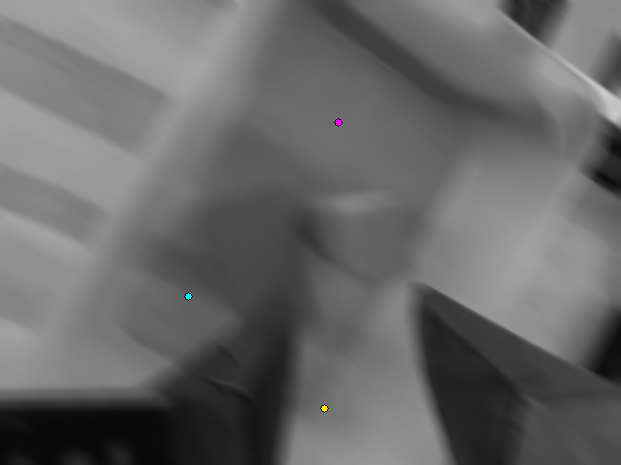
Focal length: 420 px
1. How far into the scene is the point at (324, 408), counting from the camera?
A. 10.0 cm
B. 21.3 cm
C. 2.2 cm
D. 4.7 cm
B
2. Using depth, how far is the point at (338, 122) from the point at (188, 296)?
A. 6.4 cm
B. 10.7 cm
B
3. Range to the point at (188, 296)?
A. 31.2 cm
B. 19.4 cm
B
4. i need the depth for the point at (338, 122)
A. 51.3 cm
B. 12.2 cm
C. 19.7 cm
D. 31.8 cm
C
